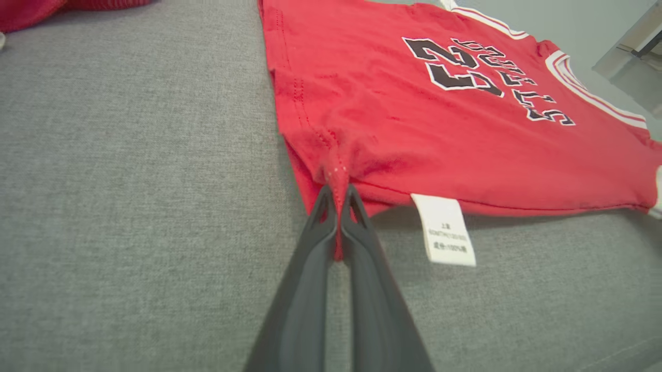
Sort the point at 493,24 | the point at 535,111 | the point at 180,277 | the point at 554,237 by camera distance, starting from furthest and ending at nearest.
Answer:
the point at 493,24, the point at 535,111, the point at 554,237, the point at 180,277

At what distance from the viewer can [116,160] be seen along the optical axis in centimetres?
12.4

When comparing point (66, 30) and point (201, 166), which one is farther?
point (66, 30)

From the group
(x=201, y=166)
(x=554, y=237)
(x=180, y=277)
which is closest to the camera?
(x=180, y=277)

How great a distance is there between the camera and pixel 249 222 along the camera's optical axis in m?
0.12

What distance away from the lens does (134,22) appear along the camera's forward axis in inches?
7.38

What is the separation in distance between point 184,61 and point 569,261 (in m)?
0.29

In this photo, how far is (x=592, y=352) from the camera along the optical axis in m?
0.14

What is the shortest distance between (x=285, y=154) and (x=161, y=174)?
0.06m

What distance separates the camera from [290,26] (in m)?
0.22

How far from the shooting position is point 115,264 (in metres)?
0.10

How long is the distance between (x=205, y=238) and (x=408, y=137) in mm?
138

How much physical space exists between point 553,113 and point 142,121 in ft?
1.15

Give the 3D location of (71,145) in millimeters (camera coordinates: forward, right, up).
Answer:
(122, -132, 16)

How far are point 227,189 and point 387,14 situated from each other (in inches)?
11.54

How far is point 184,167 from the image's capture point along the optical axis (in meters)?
0.13

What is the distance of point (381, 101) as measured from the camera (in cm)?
19.1

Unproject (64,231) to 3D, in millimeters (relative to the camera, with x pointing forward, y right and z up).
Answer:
(104, -116, -24)

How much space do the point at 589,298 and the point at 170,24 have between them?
1.176ft

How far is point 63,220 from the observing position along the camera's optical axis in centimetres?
10.5

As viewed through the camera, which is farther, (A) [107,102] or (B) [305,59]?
(B) [305,59]

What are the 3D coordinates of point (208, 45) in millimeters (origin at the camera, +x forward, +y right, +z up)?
(189, -92, 101)

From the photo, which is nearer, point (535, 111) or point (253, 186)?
point (253, 186)
